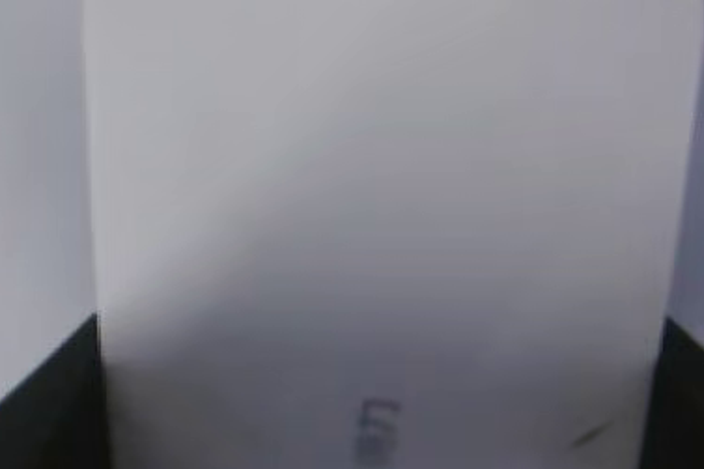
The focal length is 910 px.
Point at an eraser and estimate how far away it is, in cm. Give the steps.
Pixel: (394, 127)
Opposite edges: (96, 253), (675, 253)
Span in pixels = 675 - 96 = 579 px
Actual span: about 6.1 cm
Depth = focal length * actual span / span in pixels = 910 * 6.1 / 579 = 9.6 cm
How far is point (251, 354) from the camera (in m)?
0.100
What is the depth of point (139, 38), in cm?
9.0
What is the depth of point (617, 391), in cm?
10.1
